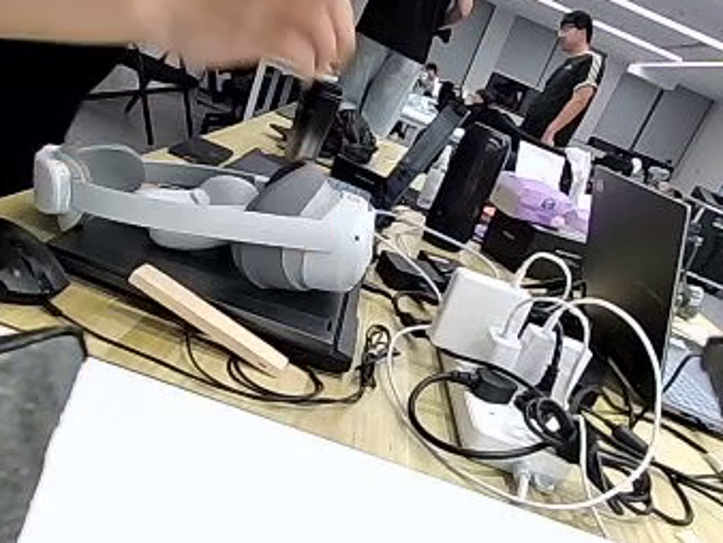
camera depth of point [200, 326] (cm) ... 48.8
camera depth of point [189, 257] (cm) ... 58.7
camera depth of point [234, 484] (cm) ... 36.1
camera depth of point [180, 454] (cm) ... 37.0
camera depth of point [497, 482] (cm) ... 47.1
